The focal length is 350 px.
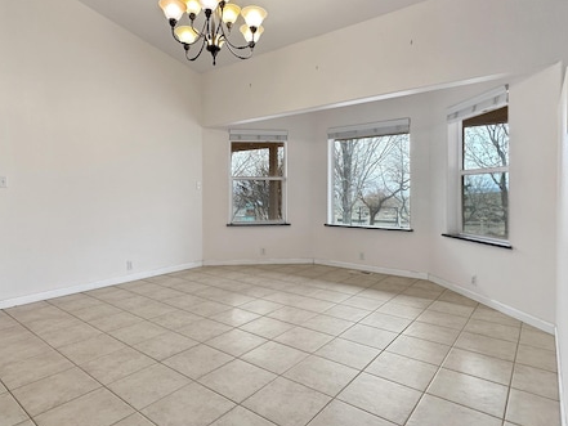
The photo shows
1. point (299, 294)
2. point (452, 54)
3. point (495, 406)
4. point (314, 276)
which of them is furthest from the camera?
point (314, 276)

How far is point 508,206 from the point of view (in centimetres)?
347

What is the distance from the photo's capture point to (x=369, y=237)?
16.7 ft

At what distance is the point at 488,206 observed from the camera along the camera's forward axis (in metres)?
3.84

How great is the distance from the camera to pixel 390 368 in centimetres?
238

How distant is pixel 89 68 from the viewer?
3.87 metres

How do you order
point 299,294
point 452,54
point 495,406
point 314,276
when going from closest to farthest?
point 495,406 → point 452,54 → point 299,294 → point 314,276

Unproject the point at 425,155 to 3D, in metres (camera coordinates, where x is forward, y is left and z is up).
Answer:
(4.54, -1.79, 0.75)

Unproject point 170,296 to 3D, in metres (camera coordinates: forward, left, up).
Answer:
(3.84, 1.27, -0.92)

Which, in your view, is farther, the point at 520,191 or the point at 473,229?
the point at 473,229

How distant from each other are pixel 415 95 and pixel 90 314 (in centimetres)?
451

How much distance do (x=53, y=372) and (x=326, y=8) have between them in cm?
389

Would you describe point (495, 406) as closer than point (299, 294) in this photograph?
Yes

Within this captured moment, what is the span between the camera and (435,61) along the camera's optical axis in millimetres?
3221

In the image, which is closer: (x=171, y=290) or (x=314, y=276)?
(x=171, y=290)

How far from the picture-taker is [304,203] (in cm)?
559

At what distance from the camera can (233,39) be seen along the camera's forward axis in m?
4.29

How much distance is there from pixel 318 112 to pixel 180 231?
2784 mm

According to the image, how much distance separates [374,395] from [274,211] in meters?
3.77

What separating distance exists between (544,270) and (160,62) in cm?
491

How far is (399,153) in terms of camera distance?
4.83 m

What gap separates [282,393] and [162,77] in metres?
4.30

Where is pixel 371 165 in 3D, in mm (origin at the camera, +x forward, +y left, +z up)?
(5120, -1253, 704)
